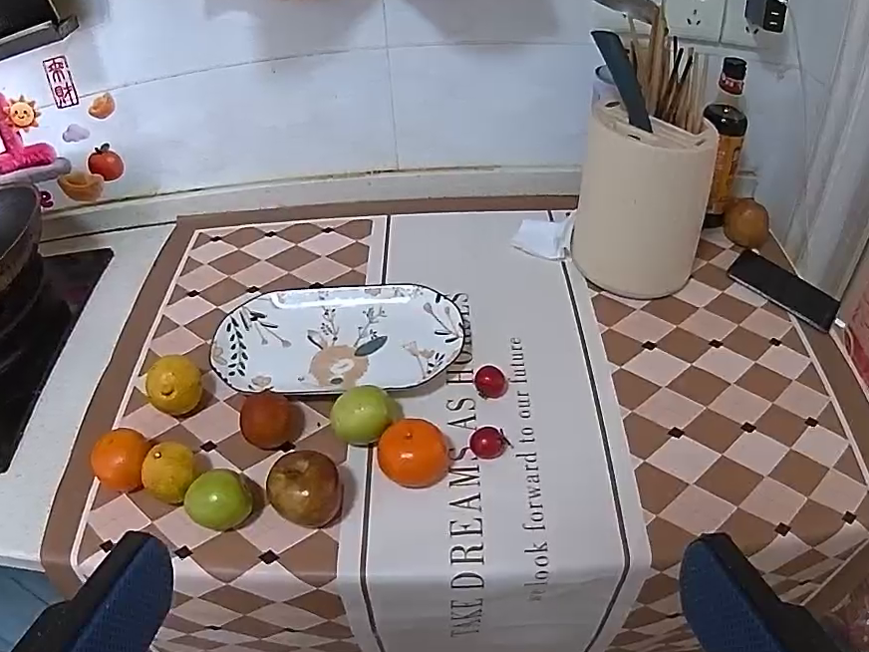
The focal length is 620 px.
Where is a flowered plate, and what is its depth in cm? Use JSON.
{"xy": [315, 338], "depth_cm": 67.3}
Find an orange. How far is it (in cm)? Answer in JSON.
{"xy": [415, 456], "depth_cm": 52.7}
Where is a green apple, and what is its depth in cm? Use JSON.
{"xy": [365, 410], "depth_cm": 55.3}
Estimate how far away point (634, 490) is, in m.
0.529
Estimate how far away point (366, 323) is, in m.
0.684
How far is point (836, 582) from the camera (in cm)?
54.5
